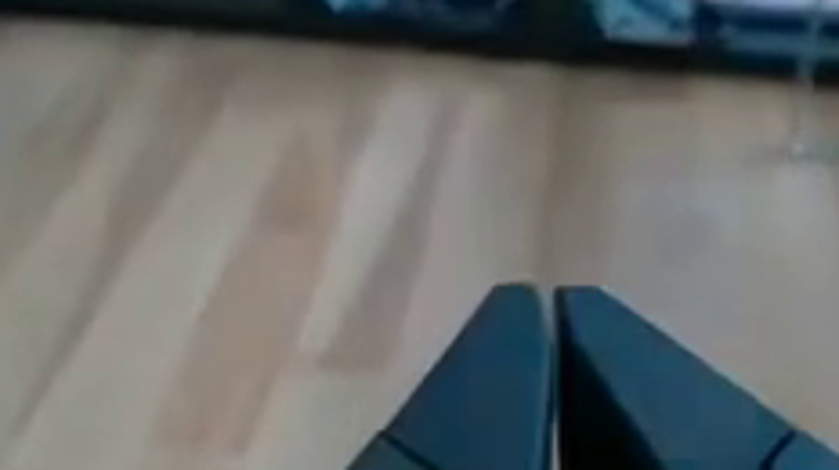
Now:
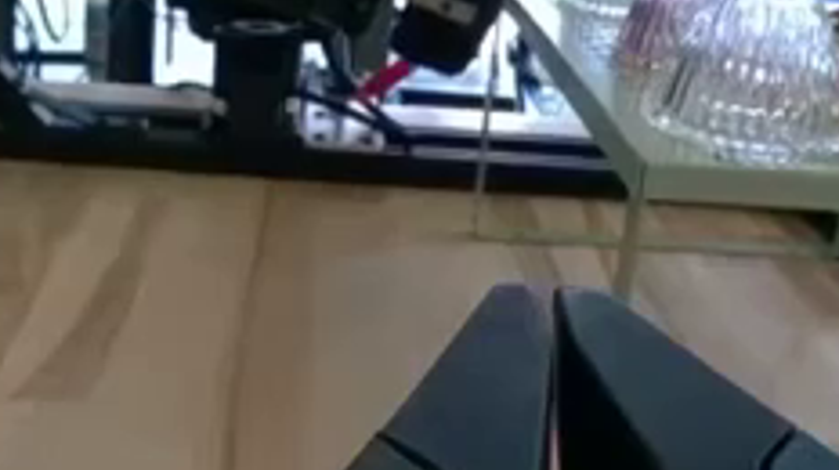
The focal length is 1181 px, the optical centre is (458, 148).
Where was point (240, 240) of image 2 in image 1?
[535, 154]
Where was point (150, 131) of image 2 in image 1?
[442, 14]
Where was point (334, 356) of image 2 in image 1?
hidden
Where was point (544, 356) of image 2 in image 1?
on the gripper
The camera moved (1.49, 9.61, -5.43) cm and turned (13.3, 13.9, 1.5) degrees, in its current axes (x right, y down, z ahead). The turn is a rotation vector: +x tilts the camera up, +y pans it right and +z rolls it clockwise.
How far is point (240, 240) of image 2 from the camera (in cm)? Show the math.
Same point in image 1: (535, 154)
Lens distortion: small
With the camera's turn undone = (535, 154) rotated by (-13.3, -13.9, -1.5) degrees = (247, 439)
Parallax in y = 439 - 240 = 199 px
Pixels from centre = 439 - 148 = 291 px
Depth = (focal length · move down - pixels from centre · move ahead) / parallax = (1181 · 9.61 - 291 · (-5.43)) / 199 = (11349.41 - (-1580.13)) / 199 = 12929.54 / 199 = 65.0 cm
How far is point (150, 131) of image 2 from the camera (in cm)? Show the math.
Same point in image 1: (442, 14)
Lens distortion: small
With the camera's turn undone = (442, 14) rotated by (-13.3, -13.9, -1.5) degrees = (147, 295)
Parallax in y = 295 - 131 = 164 px
Pixels from centre = 295 - 148 = 147 px
Depth = (focal length · move down - pixels from centre · move ahead) / parallax = (1181 · 9.61 - 147 · (-5.43)) / 164 = (11349.41 - (-798.21)) / 164 = 12147.62 / 164 = 74.1 cm
